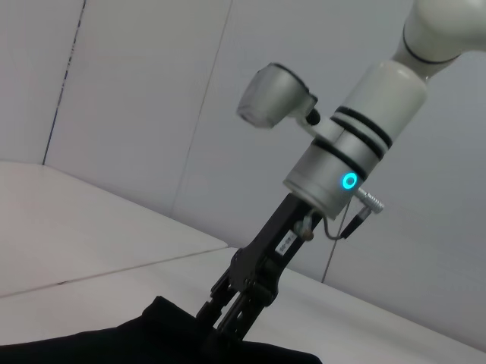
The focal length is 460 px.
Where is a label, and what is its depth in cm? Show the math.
Location: (287, 240)
Endpoints: (278, 252), (293, 232)
Size in pixels = sqrt((293 - 278)^2 + (252 - 232)^2) = 25 px
Real size ≈ 2.3 cm
Depth = focal length * real size / size in pixels = 460 * 2.3 / 25 = 42.3 cm
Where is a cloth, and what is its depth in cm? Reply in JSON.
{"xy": [165, 335], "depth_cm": 43.4}
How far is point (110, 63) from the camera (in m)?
1.101
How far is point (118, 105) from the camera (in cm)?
109.8
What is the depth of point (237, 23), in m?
0.984
